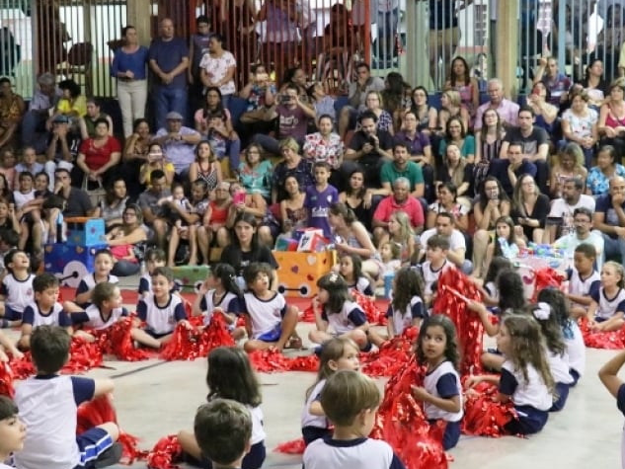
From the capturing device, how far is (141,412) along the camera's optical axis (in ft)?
27.6

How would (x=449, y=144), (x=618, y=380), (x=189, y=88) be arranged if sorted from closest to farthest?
(x=618, y=380), (x=449, y=144), (x=189, y=88)

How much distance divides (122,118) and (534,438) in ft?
39.1

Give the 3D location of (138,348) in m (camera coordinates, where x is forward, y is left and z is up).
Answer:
(10.60, 1.47, -0.96)

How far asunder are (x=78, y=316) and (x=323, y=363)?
4.75m

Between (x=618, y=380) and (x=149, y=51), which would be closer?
(x=618, y=380)

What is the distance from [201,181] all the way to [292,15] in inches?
168

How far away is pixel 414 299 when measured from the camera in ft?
31.4

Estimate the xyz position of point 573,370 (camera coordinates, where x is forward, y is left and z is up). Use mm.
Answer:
(8602, -1802, -942)

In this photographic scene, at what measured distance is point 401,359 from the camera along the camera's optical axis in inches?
361

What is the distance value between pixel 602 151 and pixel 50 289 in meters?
6.82

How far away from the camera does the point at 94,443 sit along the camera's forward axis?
687cm

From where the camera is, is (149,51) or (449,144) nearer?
(449,144)

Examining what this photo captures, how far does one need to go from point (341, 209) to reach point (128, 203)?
389cm

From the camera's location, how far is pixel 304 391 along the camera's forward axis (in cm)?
900

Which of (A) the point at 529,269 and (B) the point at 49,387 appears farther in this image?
(A) the point at 529,269

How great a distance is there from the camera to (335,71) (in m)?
18.0

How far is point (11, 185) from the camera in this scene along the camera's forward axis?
1663 cm

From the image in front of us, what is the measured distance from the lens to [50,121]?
58.6 feet

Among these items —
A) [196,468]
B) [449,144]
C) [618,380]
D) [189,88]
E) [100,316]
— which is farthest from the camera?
[189,88]

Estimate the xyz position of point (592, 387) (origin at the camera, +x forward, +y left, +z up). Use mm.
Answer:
(8945, -2017, -1101)

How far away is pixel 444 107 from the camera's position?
15.6 m

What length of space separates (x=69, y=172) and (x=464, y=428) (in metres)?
10.3
